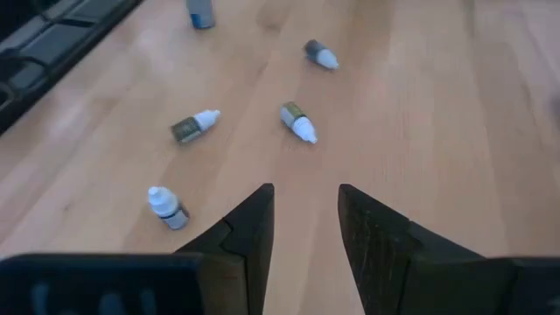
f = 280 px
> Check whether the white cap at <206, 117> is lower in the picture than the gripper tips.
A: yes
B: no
B: no
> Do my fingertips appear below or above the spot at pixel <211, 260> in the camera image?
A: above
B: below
A: above
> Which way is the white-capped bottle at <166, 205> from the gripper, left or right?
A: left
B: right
A: left
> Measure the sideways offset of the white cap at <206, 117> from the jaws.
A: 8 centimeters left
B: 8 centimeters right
A: 8 centimeters left
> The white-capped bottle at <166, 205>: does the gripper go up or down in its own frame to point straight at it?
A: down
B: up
A: down
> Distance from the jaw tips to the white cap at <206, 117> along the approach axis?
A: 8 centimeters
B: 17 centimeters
B: 17 centimeters
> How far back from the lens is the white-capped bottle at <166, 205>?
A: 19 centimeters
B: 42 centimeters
A: 19 centimeters
